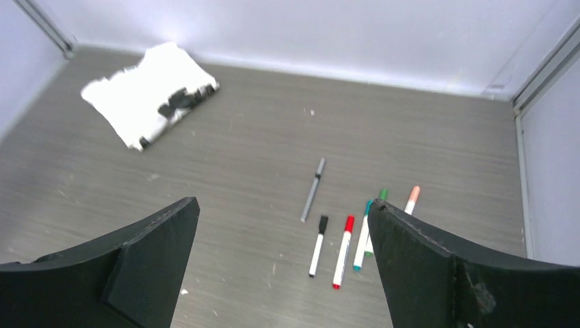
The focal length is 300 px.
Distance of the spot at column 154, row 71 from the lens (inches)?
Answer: 28.1
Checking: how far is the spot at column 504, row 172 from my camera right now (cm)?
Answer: 52.6
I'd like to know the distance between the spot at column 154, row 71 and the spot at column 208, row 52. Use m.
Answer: 0.141
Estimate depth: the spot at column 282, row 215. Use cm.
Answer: 53.3
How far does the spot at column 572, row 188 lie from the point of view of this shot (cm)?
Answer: 42.7
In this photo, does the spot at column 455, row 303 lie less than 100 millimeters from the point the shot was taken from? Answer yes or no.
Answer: Yes.
